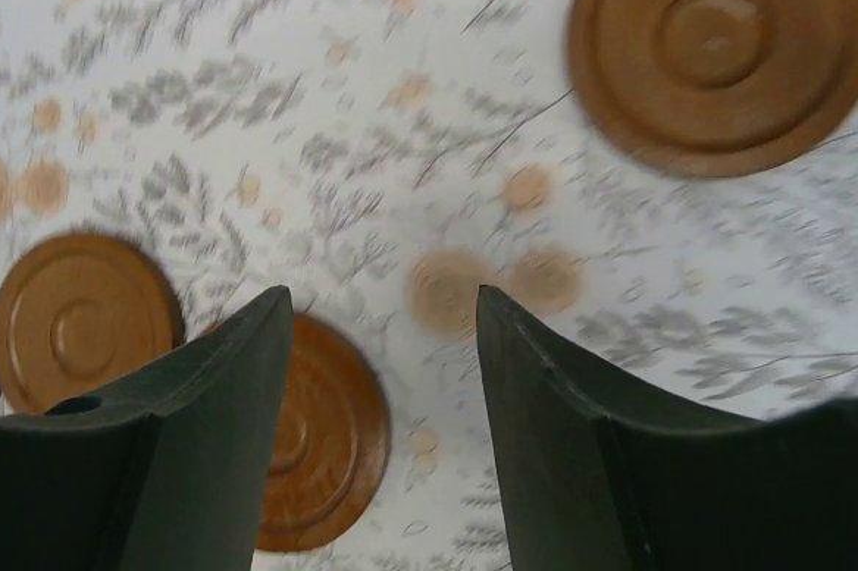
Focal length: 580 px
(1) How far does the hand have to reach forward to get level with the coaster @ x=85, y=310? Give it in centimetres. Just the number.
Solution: 7.1
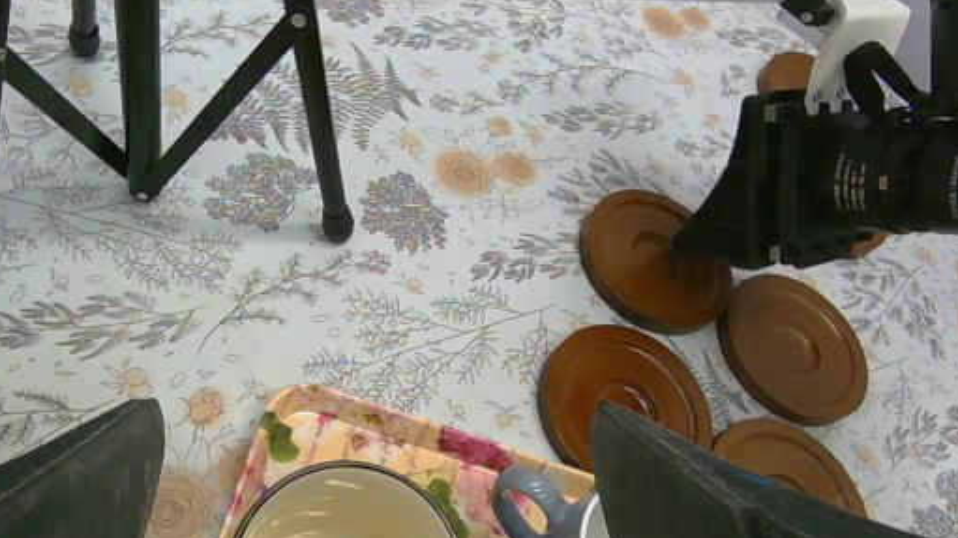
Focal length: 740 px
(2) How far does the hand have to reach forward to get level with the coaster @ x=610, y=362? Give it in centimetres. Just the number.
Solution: 18.9
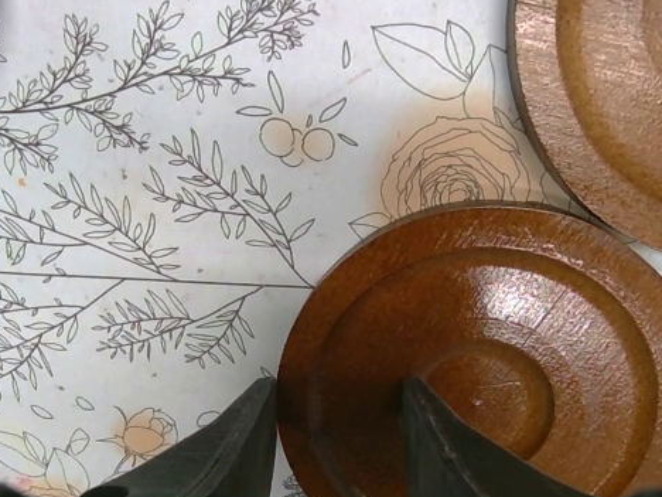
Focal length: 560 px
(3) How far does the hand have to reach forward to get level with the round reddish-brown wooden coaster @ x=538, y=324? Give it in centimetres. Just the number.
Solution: 0.8
